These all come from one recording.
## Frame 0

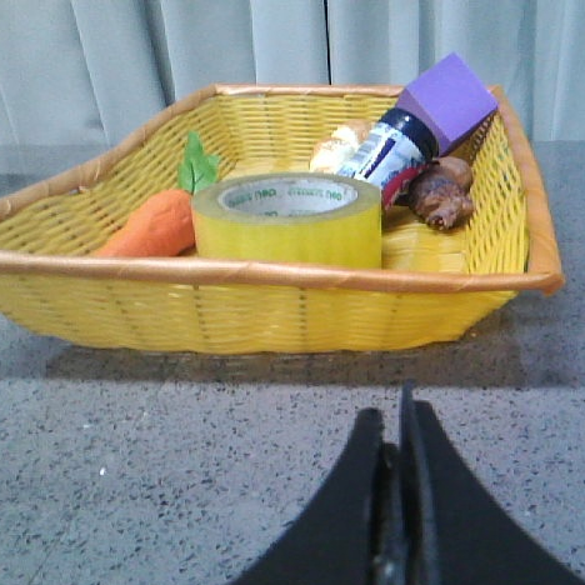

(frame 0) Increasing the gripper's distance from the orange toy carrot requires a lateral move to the right.
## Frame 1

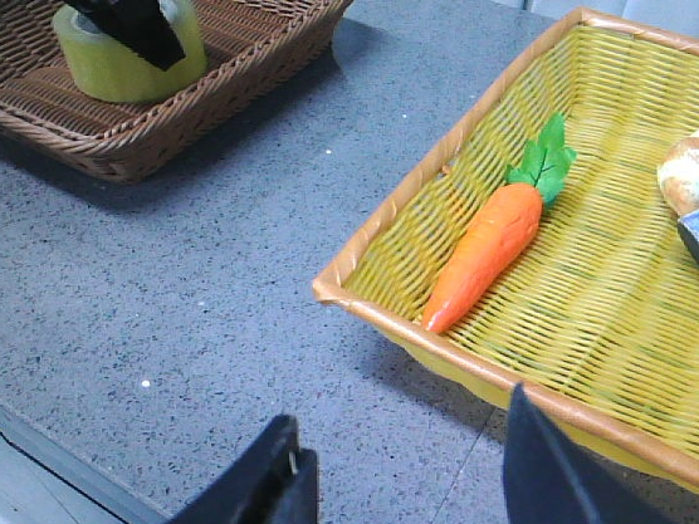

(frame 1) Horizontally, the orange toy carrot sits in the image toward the right.
